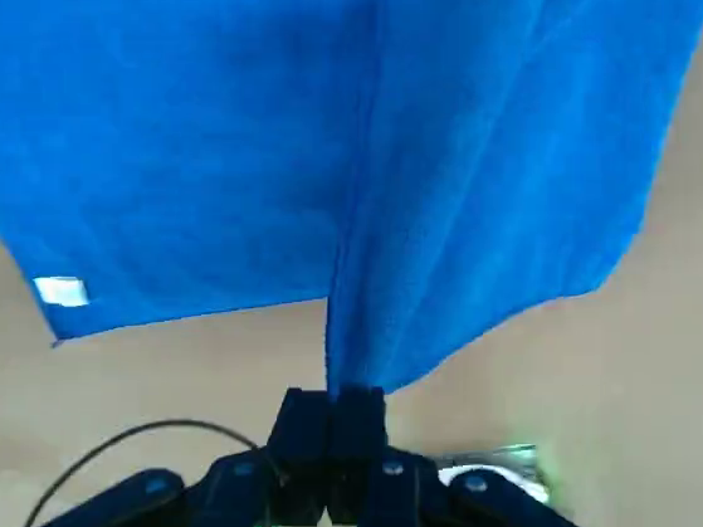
[request] How long would a straight line from point <86, 452> to the small white tag located at <62, 289> be?
[reply] 21.6 cm.
[request] How long would a straight line from point <683, 351> to point <162, 230> be?
[reply] 45.8 cm.
[request] How long would a straight line from point <521, 106> to point <674, 189> be?
[reply] 14.8 cm.
[request] How long would a straight line from point <553, 364> to point <322, 269> be?
[reply] 23.6 cm.
[request] The small white tag located at <62, 289> — depth?
[reply] 36.8 cm.
